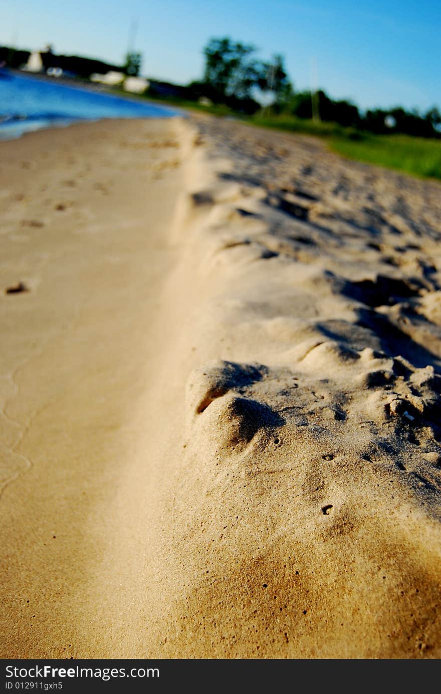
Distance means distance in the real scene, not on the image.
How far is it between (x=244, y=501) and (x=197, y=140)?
23.2 feet

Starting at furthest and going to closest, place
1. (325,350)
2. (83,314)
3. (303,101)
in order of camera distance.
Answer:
(303,101) > (83,314) > (325,350)

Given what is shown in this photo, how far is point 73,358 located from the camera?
6.31 ft

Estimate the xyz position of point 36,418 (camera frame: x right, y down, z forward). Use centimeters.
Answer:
(-61, 23, 159)

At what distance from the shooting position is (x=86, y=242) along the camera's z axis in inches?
121

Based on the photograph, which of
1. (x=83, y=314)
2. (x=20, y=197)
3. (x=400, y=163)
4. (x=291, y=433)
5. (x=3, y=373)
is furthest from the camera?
(x=400, y=163)

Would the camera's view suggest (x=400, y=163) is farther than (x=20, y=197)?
Yes

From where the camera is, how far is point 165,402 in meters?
1.50

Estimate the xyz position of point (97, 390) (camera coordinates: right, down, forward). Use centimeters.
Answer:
(-44, 16, 174)

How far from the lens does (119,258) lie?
113 inches

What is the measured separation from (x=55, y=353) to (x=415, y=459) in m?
1.43

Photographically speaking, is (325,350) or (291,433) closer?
(291,433)

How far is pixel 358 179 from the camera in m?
6.69

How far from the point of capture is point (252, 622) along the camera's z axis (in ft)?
2.79

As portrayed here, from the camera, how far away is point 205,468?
3.60 feet

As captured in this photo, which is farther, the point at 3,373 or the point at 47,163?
the point at 47,163

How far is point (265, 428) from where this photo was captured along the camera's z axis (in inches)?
44.4

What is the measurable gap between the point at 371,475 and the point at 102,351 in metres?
1.28

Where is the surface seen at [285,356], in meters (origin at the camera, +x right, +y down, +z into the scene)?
(0.20, 0.03, 1.50)

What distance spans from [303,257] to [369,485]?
165cm

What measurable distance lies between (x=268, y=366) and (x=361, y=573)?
675mm

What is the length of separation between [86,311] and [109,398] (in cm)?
72
